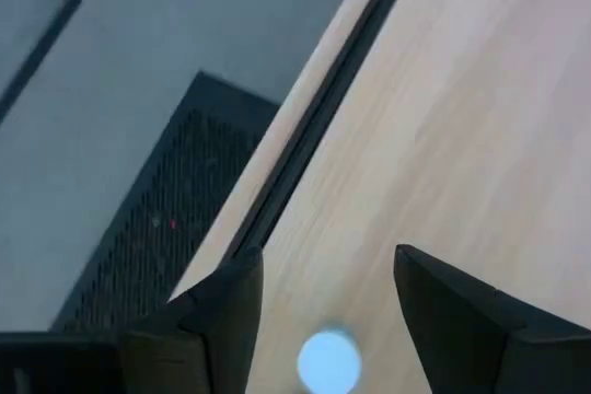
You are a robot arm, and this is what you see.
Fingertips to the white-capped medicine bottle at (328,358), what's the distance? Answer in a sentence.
The gap between the jaw tips and the white-capped medicine bottle at (328,358) is about 7.1 centimeters.
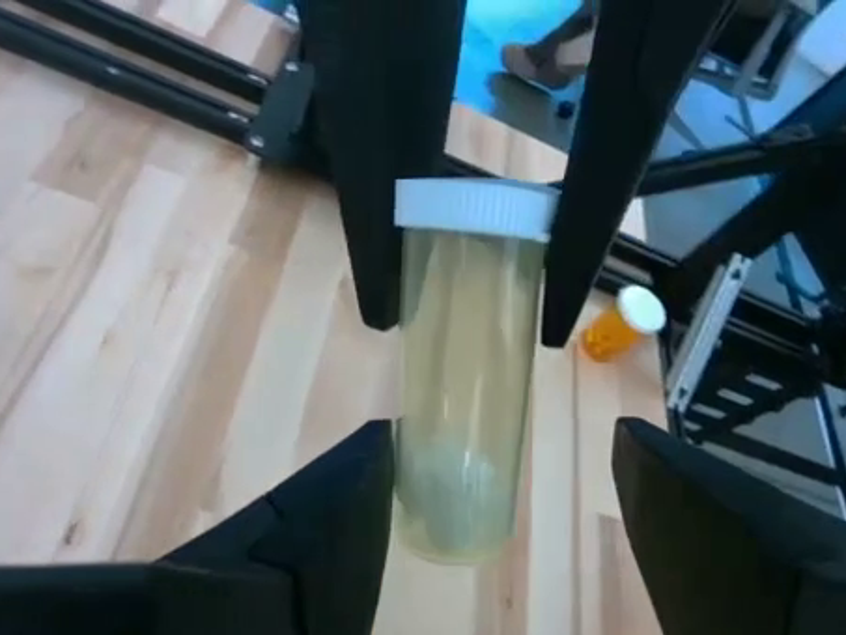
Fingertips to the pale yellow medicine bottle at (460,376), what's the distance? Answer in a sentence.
The gap between the jaw tips and the pale yellow medicine bottle at (460,376) is about 2.1 centimeters.
